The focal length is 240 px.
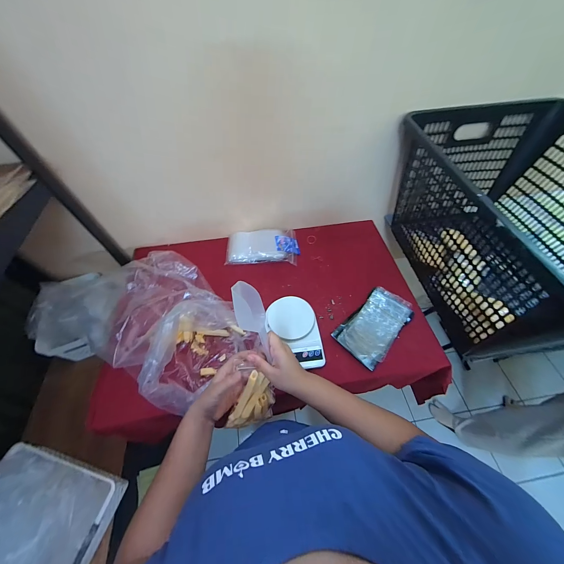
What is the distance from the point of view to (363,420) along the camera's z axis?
38.6 centimetres

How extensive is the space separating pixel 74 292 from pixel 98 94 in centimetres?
46.4

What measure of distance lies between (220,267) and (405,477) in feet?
1.98

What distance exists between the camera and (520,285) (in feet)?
1.16

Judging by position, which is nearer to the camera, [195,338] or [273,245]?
[195,338]

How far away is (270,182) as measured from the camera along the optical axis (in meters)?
0.86

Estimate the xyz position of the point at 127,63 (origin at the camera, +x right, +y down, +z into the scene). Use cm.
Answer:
(-36.6, -51.6, 56.2)

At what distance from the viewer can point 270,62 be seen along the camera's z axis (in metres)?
0.69

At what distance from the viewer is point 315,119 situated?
0.75m

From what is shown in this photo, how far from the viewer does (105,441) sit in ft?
2.00

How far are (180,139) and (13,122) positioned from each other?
0.35 meters

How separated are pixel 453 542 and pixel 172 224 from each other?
2.844ft

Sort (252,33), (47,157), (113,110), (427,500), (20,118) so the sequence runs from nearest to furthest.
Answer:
(427,500) < (20,118) < (47,157) < (113,110) < (252,33)

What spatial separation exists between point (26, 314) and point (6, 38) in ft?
1.94

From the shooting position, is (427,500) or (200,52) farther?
(200,52)

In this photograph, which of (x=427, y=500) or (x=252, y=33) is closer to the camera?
(x=427, y=500)

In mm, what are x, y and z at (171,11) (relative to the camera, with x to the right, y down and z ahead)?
(-267, -652, 575)

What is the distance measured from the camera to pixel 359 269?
0.69m

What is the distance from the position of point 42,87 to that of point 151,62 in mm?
253

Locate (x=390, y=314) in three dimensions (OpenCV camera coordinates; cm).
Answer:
(27.5, 8.2, 60.5)

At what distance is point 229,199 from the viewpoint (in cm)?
84.5

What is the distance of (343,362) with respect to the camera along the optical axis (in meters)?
0.55

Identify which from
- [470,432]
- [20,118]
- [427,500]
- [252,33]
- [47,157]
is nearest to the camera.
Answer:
[427,500]
